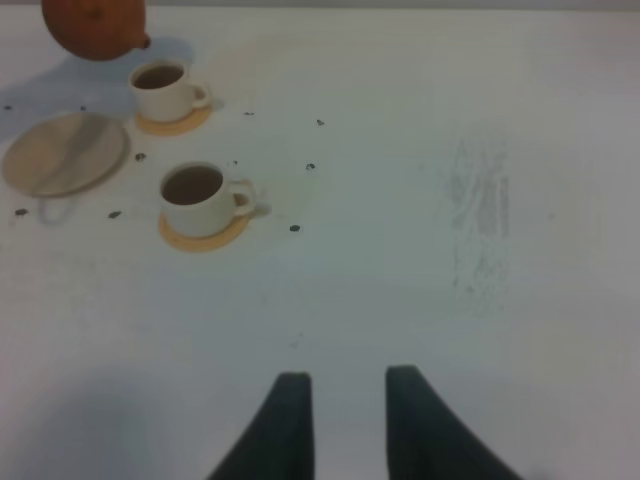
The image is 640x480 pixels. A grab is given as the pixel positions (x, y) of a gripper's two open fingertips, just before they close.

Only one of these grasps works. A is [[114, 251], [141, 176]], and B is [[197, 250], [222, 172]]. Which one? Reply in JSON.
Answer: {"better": "B", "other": "misses"}

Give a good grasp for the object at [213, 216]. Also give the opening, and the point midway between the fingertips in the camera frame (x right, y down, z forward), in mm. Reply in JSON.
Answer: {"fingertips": [[154, 225], [265, 191]], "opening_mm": 90, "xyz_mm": [-88, -26, 482]}

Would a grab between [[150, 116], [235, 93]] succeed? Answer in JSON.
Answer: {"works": false, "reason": "finger_hits_object"}

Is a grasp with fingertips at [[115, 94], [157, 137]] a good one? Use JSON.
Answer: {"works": false, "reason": "slips"}

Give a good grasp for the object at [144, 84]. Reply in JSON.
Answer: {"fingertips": [[128, 111], [216, 85]]}

